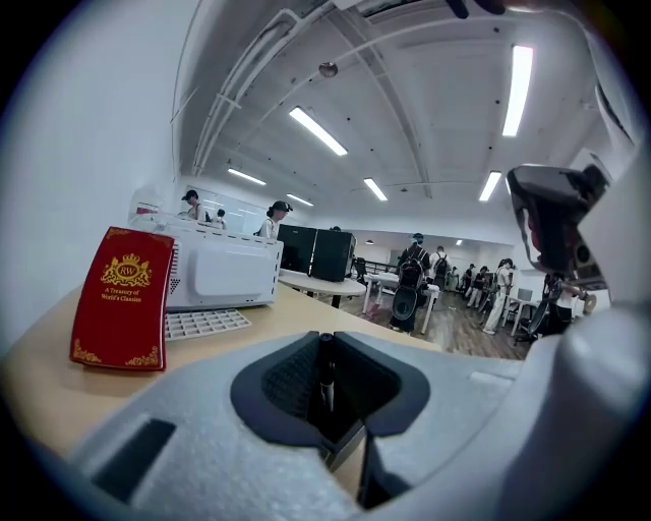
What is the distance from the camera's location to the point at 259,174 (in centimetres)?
500.3

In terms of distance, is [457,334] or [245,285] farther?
[457,334]

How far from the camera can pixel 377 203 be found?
523.7cm

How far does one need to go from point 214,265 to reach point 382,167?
4.684 metres

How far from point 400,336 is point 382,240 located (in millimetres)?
5190

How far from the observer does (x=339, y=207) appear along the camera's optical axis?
583.1cm

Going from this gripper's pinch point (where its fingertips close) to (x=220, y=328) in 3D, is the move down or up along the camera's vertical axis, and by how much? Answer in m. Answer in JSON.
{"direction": "down", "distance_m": 0.137}

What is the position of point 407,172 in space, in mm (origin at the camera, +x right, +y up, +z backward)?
(2296, 2373, -3682)

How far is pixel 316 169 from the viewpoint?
4.680 meters

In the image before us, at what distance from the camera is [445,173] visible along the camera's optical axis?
9.830 feet

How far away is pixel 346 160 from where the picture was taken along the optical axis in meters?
3.887

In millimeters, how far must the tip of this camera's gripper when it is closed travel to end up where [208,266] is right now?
412

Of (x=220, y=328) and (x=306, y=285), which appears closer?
(x=220, y=328)

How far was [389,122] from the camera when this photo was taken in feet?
7.365

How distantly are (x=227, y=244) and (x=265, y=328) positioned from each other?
0.273 meters

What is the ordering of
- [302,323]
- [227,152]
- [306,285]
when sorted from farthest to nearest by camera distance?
[227,152]
[306,285]
[302,323]

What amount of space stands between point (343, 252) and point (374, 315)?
6.517ft

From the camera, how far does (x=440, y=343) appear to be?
1782mm

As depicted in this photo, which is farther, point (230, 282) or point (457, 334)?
point (457, 334)

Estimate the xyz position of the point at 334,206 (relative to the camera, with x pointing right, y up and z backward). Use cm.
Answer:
(35.0, 203.1, -590.9)

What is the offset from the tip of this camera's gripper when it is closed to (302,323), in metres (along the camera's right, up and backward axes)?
(-0.086, -0.174, -0.392)

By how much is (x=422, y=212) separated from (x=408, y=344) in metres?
5.384

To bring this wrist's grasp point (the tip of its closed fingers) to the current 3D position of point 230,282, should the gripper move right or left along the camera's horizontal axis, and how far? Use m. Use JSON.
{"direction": "left", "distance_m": 0.293}

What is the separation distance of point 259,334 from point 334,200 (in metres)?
6.078

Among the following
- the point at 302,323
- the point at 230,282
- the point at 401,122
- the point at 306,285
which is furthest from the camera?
the point at 401,122

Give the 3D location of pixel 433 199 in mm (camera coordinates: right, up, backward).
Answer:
(3608, 1905, -4315)

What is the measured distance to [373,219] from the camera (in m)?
5.300
